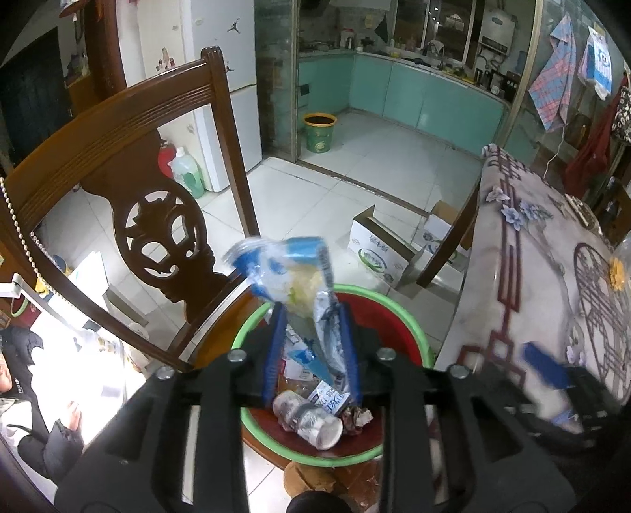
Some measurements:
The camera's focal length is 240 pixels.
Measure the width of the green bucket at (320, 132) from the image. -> about 20.9 centimeters
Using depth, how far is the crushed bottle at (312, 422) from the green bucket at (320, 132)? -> about 180.6 centimeters
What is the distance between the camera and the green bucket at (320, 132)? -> about 168.9 centimeters
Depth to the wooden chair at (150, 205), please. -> about 30.3 centimeters
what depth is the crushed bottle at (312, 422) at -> about 25.2 centimeters
